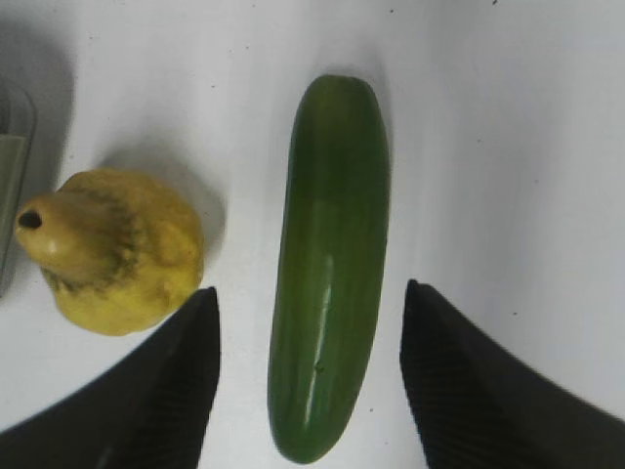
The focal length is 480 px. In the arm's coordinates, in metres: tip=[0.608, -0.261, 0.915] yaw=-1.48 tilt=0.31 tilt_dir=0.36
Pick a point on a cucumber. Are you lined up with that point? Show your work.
Cucumber: at (327, 265)
Where the gripper would land: (322, 254)
Gap right in the picture ≈ 0.003 m
Gap up in the picture ≈ -0.004 m
Picture right, in the arm's axes = (cos(yaw), sin(yaw)) = (cos(-1.48), sin(-1.48)) = (0.091, -0.996)
Picture up, in the arm's axes = (-sin(yaw), cos(yaw)) = (0.996, 0.091)
Move = gap right × picture right + gap up × picture up = 0.003 × (0.091, -0.996) + (-0.004) × (0.996, 0.091) = (-0.004, -0.003) m
New position = tip + move = (0.608, -0.261) + (-0.004, -0.003) = (0.604, -0.264) m
Length of the move = √((-0.004)² + (-0.003)²) = 0.005 m
Lined up (within 0.02 m)? 0.005 < 0.02, so yes
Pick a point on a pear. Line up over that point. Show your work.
Pear: at (112, 249)
Where the gripper would land: (322, 254)
Gap right in the picture ≈ -0.075 m
Gap up in the picture ≈ 0.007 m
Picture right, in the arm's axes = (cos(yaw), sin(yaw)) = (cos(-1.48), sin(-1.48)) = (0.091, -0.996)
Picture up, in the arm's axes = (-sin(yaw), cos(yaw)) = (0.996, 0.091)
Move = gap right × picture right + gap up × picture up = -0.075 × (0.091, -0.996) + 0.007 × (0.996, 0.091) = (0.000, 0.075) m
New position = tip + move = (0.608, -0.261) + (0.000, 0.075) = (0.608, -0.186) m
Length of the move = √(0.000² + 0.075²) = 0.075 m
Lined up already (within 0.02 m)? 0.075 ≥ 0.02, so no
